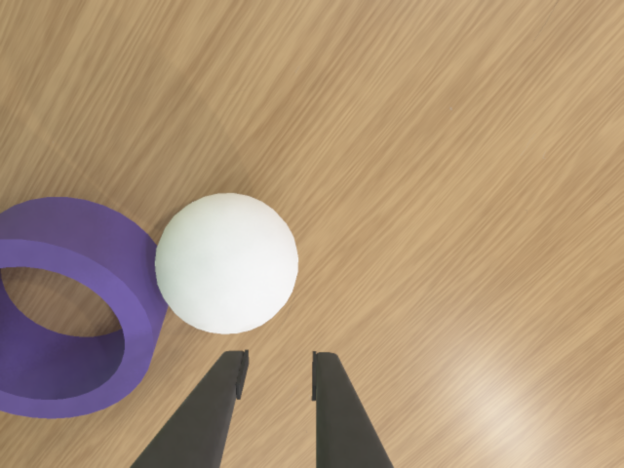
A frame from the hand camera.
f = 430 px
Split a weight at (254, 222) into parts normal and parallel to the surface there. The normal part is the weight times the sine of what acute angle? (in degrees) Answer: 25°
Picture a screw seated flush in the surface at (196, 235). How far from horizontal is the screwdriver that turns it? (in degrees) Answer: 37°
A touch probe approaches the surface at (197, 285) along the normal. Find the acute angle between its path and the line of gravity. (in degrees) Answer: 23°
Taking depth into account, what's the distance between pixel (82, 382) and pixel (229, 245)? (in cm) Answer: 12.1 cm
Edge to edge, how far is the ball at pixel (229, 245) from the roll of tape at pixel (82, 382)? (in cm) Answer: 0.7 cm
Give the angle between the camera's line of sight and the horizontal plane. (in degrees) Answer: 63°
